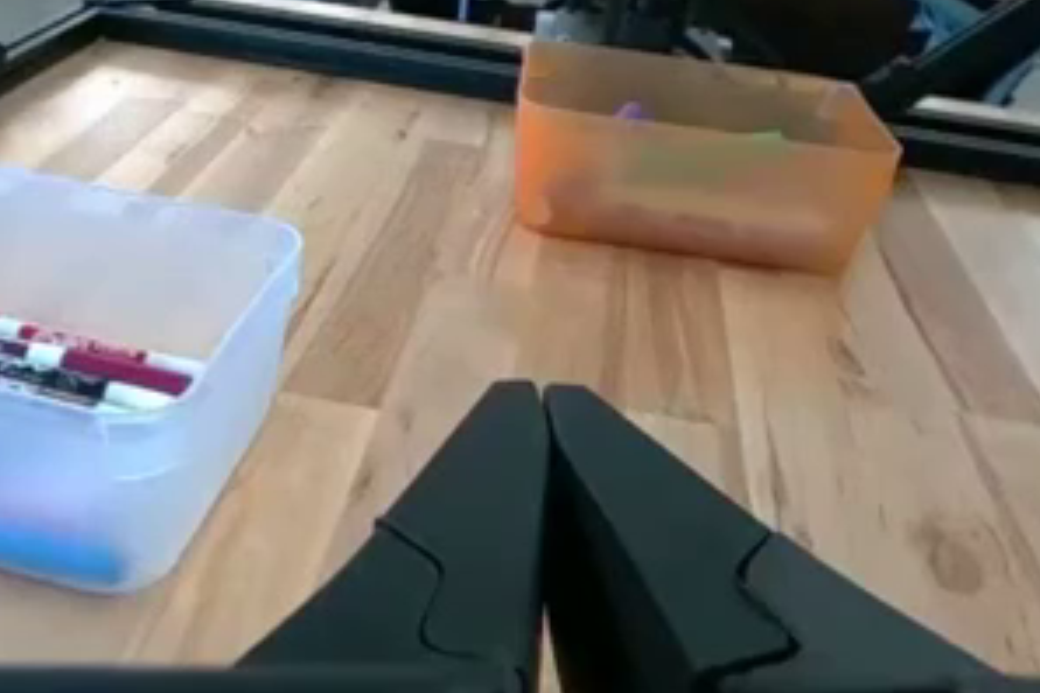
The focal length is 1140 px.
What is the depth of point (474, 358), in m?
0.45
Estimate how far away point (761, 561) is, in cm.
7.1
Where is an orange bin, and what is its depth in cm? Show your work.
Pixel: (744, 173)
Edges: (520, 133), (891, 184)
Span in the image = √((891 - 520)² + (184 - 133)²) = 374 px
True span ≈ 17.8 cm
Depth = focal length · true span / span in the image = 1140 · 17.8 / 374 = 54.3 cm
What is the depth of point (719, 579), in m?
0.07
